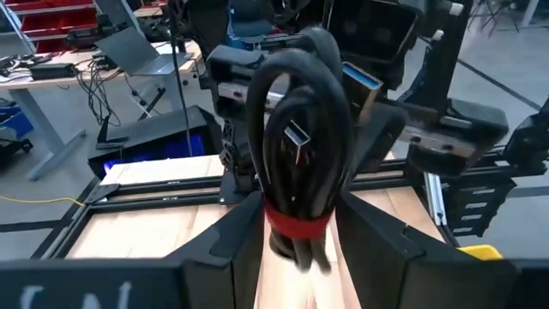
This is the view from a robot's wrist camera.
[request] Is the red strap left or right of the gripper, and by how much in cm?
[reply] left: 0.3 centimetres
